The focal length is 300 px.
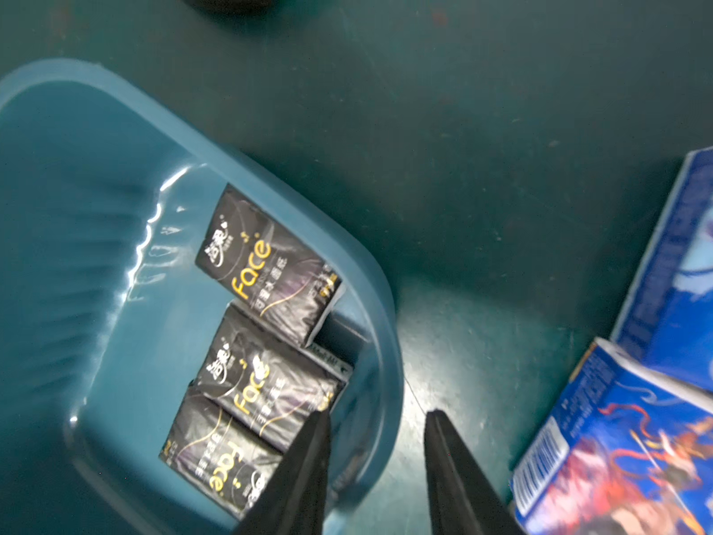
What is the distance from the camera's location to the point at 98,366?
193 mm

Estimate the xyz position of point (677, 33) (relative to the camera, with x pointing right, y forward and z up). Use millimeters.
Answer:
(120, 109, 82)

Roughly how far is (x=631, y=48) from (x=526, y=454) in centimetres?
16.3

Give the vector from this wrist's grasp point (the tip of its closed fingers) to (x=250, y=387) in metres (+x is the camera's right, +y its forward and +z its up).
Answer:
(-0.053, 0.048, -0.003)

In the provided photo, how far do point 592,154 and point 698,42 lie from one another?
0.159 feet

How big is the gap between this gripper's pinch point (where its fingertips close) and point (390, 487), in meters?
0.088

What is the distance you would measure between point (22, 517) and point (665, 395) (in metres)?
0.295

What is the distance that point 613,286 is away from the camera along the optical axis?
0.123 meters

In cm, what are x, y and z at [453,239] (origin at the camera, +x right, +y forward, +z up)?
(4.4, 13.5, 1.2)

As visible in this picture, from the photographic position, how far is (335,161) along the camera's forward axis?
5.67 inches

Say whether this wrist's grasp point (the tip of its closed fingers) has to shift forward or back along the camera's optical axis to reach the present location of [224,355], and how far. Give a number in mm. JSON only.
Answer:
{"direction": "forward", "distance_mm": 49}

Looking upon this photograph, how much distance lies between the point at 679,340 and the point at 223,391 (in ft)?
0.601

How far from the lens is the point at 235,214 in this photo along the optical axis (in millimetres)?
128

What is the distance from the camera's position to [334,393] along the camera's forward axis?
0.444ft

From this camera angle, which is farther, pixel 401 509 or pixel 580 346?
pixel 401 509

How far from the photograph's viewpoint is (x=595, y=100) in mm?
117

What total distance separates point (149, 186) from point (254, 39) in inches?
3.48

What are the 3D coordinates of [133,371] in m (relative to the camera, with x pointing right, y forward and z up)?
(-0.137, 0.188, -0.060)

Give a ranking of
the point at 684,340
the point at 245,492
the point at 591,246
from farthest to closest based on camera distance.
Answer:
the point at 245,492 > the point at 591,246 > the point at 684,340

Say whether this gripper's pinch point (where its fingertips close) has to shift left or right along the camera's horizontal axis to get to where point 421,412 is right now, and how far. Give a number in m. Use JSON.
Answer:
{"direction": "right", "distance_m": 0.030}

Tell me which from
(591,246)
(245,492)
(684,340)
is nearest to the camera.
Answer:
(684,340)

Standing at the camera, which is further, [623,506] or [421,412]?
[421,412]

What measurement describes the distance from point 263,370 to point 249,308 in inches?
1.12

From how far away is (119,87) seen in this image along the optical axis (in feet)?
0.290

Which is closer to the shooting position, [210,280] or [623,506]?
[623,506]

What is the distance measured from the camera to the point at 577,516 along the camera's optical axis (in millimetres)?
111

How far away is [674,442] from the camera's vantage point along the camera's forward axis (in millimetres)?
100
